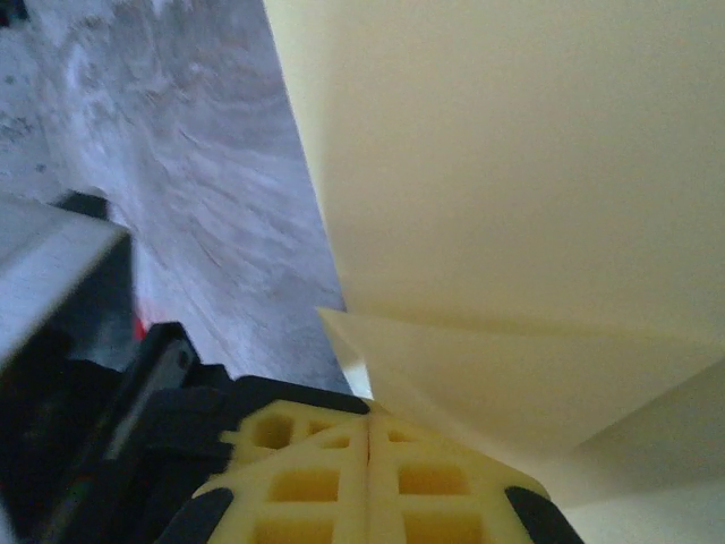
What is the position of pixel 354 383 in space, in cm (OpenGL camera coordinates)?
(-0.3, -3.7, -14.6)

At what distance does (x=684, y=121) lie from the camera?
0.192 feet

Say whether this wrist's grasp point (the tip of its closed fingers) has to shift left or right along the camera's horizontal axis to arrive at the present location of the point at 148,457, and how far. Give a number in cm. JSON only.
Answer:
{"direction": "left", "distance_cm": 5.2}

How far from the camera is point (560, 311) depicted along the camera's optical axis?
8.2 centimetres

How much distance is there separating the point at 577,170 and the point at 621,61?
1.6 cm

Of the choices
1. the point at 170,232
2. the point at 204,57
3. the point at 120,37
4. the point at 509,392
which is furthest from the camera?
the point at 170,232

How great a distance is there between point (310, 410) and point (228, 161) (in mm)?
102

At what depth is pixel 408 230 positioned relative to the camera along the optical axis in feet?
0.35

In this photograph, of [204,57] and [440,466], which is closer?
[440,466]

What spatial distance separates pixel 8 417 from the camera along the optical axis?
2.59 inches

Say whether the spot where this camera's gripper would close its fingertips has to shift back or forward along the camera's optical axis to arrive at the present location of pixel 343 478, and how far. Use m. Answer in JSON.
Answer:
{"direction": "back", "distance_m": 0.026}

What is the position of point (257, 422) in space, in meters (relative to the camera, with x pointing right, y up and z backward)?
(-0.027, -0.039, -0.114)

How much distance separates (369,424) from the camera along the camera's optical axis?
8.7 centimetres

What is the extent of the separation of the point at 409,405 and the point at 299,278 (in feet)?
0.19

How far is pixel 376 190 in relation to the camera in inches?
4.33

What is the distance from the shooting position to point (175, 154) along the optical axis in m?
0.21

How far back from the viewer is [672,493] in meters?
0.08

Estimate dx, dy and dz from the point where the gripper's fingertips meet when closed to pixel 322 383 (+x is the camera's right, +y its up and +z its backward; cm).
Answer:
(-1.7, -0.6, -7.1)

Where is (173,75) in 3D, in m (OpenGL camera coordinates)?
(-0.081, 0.084, -0.186)

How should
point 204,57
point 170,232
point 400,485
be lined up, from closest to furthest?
1. point 400,485
2. point 204,57
3. point 170,232

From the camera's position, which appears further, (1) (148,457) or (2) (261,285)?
(2) (261,285)

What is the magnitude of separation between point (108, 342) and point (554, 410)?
9.3 cm

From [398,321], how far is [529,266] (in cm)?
4.5

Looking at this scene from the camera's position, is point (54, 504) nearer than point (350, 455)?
No

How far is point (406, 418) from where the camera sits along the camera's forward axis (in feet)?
0.42

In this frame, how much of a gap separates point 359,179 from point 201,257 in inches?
5.66

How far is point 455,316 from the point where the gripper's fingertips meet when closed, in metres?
0.03
